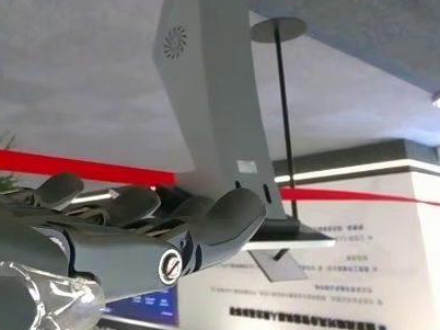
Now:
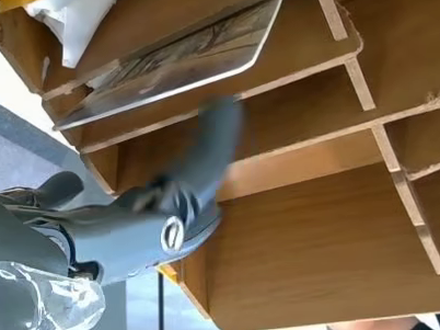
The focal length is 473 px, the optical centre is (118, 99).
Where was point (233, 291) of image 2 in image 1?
out of view
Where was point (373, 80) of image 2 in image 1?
out of view
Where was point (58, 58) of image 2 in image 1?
out of view
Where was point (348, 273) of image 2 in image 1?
out of view
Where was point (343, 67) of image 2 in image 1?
out of view
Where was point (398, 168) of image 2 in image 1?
out of view
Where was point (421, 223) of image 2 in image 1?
out of view
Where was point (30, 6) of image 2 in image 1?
out of view
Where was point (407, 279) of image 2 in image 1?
out of view
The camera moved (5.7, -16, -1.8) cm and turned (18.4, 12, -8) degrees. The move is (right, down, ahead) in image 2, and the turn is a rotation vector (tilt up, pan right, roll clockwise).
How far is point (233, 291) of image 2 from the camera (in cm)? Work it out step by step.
Match in image 1: out of view, so can't triangulate
Estimated depth ~ 21.0 cm
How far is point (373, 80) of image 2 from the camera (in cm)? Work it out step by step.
Match in image 1: out of view, so can't triangulate
Estimated depth ~ 14.5 cm
